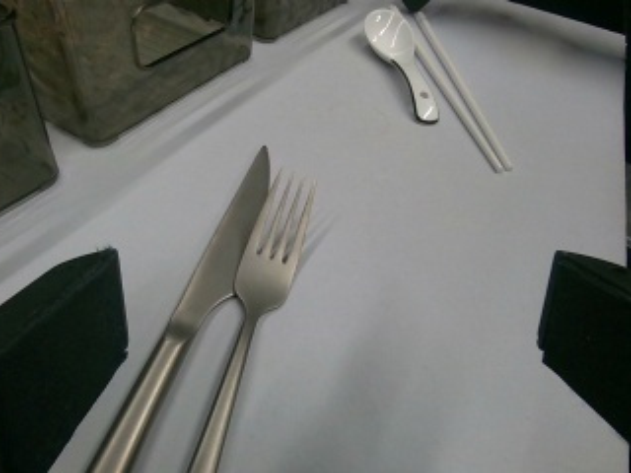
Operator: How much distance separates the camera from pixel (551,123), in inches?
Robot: ~12.6 inches
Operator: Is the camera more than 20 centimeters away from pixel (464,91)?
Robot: yes
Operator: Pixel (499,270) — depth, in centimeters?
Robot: ~21.3 centimeters
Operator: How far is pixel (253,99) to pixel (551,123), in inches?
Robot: ~8.6 inches
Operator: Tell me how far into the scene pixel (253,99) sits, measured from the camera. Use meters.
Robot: ~0.277 meters
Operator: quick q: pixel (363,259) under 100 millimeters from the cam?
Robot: no
